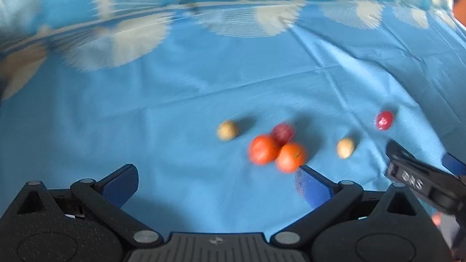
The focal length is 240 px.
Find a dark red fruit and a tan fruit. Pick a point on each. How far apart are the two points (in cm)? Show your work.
Dark red fruit: at (282, 133), depth ≈ 29.9 cm
Tan fruit: at (227, 130), depth ≈ 31.1 cm
Gap in the image plane ≈ 7.1 cm
Depth gap = 31.1 - 29.9 = 1.2 cm
Distance = √(gap in the image plane² + depth gap²) = √(7.1² + 1.2²) = 7.2 cm
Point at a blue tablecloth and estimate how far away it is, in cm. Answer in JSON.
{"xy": [160, 100], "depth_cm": 35.9}
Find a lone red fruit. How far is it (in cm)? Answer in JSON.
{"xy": [384, 120], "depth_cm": 31.4}
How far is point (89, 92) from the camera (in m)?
0.367
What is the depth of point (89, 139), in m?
0.314
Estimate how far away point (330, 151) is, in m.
0.307
